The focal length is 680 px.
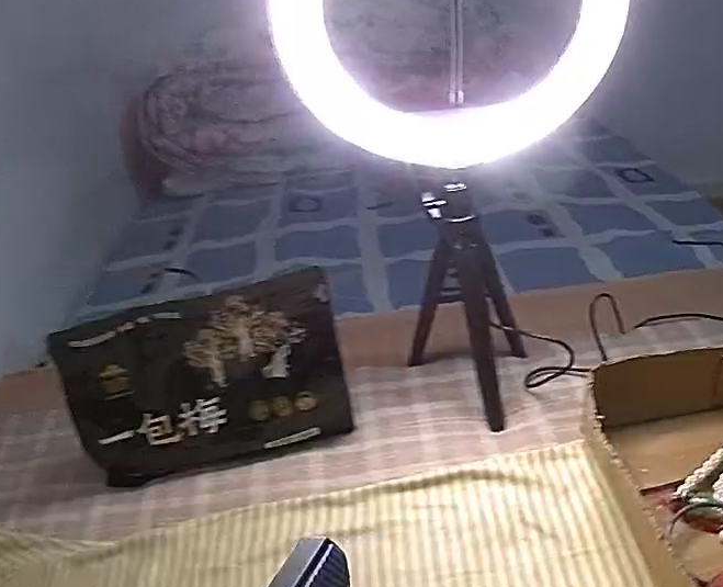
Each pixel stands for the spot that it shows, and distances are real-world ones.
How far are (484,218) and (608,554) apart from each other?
0.668 m

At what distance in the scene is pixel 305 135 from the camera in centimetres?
125.1

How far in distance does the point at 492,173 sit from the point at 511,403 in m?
0.701

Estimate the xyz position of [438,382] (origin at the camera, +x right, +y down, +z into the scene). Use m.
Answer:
(0.070, 0.081, 0.616)

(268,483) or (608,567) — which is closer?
(608,567)

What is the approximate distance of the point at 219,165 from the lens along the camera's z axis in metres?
1.255

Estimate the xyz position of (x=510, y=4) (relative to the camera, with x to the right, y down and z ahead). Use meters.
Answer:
(0.344, -0.758, 1.625)

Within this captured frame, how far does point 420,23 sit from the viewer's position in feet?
3.806

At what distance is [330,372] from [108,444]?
0.199 meters

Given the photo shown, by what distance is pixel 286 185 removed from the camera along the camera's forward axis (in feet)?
4.073

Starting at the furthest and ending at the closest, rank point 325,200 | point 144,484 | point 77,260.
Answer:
point 325,200
point 77,260
point 144,484

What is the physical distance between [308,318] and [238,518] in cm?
16.2

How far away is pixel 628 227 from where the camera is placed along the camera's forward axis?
927 mm

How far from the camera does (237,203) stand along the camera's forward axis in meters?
1.199

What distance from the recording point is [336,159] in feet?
4.186

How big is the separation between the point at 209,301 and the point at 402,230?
1.733 feet

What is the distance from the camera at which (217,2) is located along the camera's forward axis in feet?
4.955

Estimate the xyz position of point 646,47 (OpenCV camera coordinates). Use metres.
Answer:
(0.745, -0.706, 1.676)

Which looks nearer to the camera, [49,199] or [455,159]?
[455,159]

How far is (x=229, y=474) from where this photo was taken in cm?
54.2

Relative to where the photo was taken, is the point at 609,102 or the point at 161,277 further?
the point at 609,102

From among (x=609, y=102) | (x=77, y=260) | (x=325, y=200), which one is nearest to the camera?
(x=77, y=260)

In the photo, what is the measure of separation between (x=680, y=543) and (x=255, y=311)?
0.353 metres
